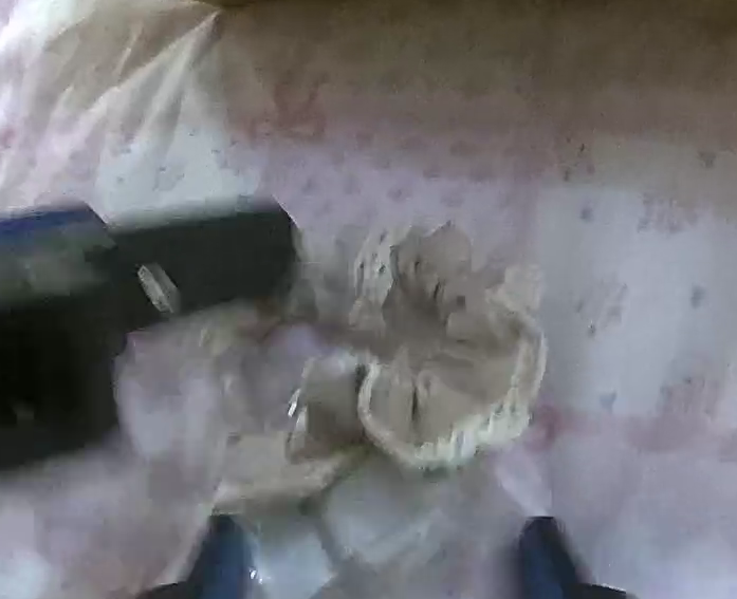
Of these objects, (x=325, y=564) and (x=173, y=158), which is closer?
(x=325, y=564)

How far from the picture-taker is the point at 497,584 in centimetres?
10.2

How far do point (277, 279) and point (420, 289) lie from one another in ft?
0.09

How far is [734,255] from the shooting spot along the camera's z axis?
0.10 metres

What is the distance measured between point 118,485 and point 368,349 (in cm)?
7.4

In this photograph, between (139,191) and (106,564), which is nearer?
(106,564)

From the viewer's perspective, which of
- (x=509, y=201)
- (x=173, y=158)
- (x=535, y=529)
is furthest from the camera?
(x=173, y=158)

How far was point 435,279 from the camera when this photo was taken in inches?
4.45

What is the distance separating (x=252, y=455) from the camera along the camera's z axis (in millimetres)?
113

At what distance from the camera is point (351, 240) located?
13.4cm

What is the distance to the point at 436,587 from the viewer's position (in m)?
0.10

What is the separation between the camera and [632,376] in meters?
0.10

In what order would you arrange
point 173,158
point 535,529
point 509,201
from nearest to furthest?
point 535,529, point 509,201, point 173,158

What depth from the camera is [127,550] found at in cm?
13.4

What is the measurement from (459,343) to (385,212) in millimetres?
38

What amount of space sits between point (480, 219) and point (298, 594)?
78mm

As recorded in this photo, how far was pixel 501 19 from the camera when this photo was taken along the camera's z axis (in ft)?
0.43

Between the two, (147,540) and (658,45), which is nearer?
(658,45)

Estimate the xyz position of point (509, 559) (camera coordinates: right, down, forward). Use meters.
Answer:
(0.024, 0.044, 0.102)

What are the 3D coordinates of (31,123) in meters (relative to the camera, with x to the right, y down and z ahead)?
(-0.113, -0.062, 0.194)

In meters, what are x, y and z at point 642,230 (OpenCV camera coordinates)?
(0.047, -0.013, 0.106)

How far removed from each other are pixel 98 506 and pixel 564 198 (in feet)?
0.41

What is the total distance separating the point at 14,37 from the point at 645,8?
218 millimetres
